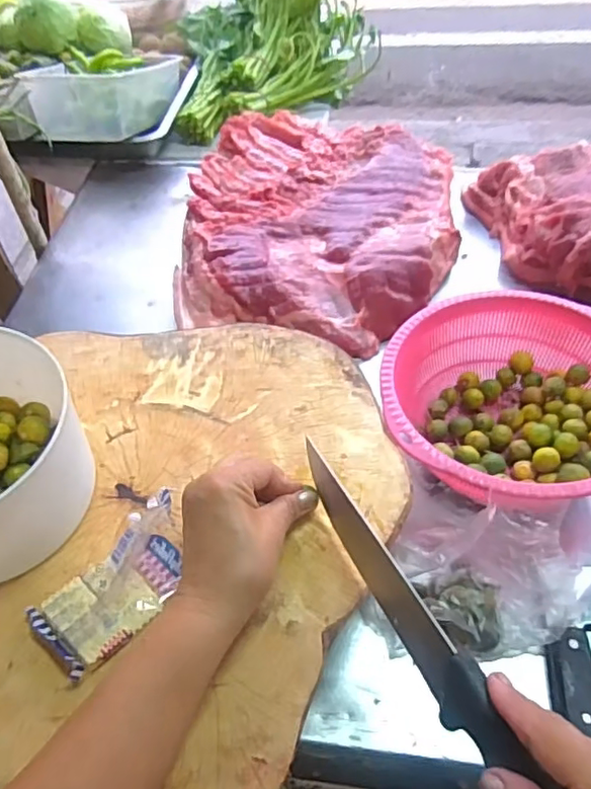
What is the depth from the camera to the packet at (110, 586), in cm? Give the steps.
Opposite edges: (31, 632), (173, 499)
Physical size parallel to the image plane ≈ 13.0 cm
Size in the image = sqrt((173 - 31)^2 + (632 - 499)^2) = 195 px
Focal length ≈ 600 px
Depth = focal length * physical size / size in the image = 600 * 13.0 / 195 = 40.0 cm
